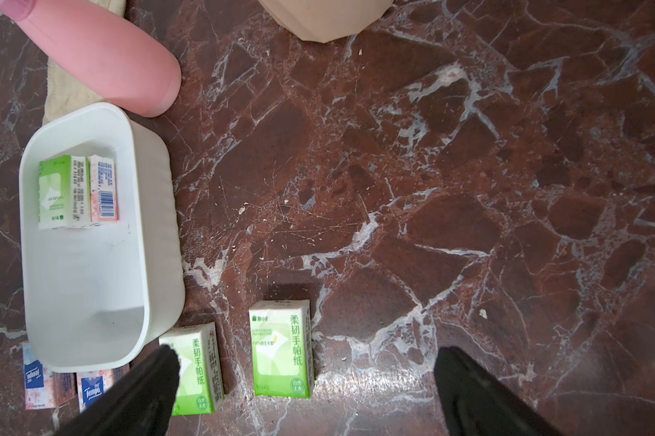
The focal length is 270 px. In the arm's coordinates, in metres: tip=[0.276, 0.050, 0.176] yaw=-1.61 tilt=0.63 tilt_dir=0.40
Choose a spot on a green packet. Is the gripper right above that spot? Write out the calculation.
Green packet: at (281, 343)
Going straight down, the gripper lands at: (360, 276)
Offset right in the picture ≈ -0.068 m
Offset up in the picture ≈ -0.055 m
Picture right, in the arm's axes = (cos(yaw), sin(yaw)) = (cos(-1.61), sin(-1.61)) = (-0.039, -0.999)
Picture up, in the arm's axes = (-sin(yaw), cos(yaw)) = (0.999, -0.039)
Move = offset right × picture right + offset up × picture up = -0.068 × (-0.039, -0.999) + (-0.055) × (0.999, -0.039) = (-0.052, 0.070) m
New position = tip + move = (0.276, 0.050) + (-0.052, 0.070) = (0.224, 0.120) m
Length of the move = √((-0.052)² + 0.070²) = 0.087 m
Lined up (within 0.02 m)? 0.087 ≥ 0.02, so no
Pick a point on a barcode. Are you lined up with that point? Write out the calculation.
Barcode: at (104, 195)
Going straight down, the gripper lands at: (360, 276)
Offset right in the picture ≈ -0.297 m
Offset up in the picture ≈ 0.075 m
Picture right, in the arm's axes = (cos(yaw), sin(yaw)) = (cos(-1.61), sin(-1.61)) = (-0.039, -0.999)
Picture up, in the arm's axes = (-sin(yaw), cos(yaw)) = (0.999, -0.039)
Move = offset right × picture right + offset up × picture up = -0.297 × (-0.039, -0.999) + 0.075 × (0.999, -0.039) = (0.087, 0.294) m
New position = tip + move = (0.276, 0.050) + (0.087, 0.294) = (0.363, 0.344) m
Length of the move = √(0.087² + 0.294²) = 0.307 m
Lined up (within 0.02 m)? 0.307 ≥ 0.02, so no
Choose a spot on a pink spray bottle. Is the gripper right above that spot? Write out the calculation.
Pink spray bottle: at (99, 46)
Going straight down, the gripper lands at: (360, 276)
Offset right in the picture ≈ -0.229 m
Offset up in the picture ≈ 0.198 m
Picture right, in the arm's axes = (cos(yaw), sin(yaw)) = (cos(-1.61), sin(-1.61)) = (-0.039, -0.999)
Picture up, in the arm's axes = (-sin(yaw), cos(yaw)) = (0.999, -0.039)
Move = offset right × picture right + offset up × picture up = -0.229 × (-0.039, -0.999) + 0.198 × (0.999, -0.039) = (0.207, 0.221) m
New position = tip + move = (0.276, 0.050) + (0.207, 0.221) = (0.483, 0.271) m
Length of the move = √(0.207² + 0.221²) = 0.303 m
Lined up (within 0.02 m)? 0.303 ≥ 0.02, so no
